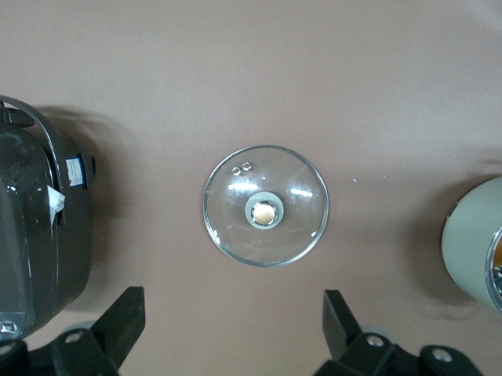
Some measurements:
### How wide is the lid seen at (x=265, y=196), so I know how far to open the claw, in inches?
Around 9.4 in

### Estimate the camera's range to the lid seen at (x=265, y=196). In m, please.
Around 0.547 m

